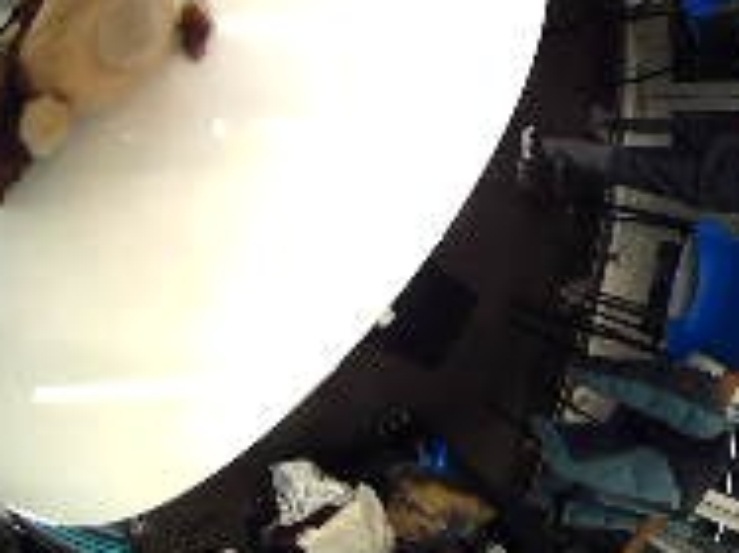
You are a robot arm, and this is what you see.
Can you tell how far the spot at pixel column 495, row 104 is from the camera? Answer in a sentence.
It's roughly 19.0 centimeters from the lens.
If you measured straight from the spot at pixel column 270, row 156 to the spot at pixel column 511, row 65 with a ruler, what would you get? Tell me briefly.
Just about 19.4 centimeters.
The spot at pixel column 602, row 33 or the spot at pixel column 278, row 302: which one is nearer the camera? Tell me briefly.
Should be the spot at pixel column 278, row 302.
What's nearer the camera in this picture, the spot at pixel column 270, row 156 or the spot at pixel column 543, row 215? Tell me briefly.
Going with the spot at pixel column 270, row 156.
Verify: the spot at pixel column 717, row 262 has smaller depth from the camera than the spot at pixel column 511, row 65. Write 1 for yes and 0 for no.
0
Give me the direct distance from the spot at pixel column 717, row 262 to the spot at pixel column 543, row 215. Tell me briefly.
roughly 85.2 centimeters
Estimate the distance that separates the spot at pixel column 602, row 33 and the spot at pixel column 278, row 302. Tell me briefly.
Close to 256.3 centimeters.
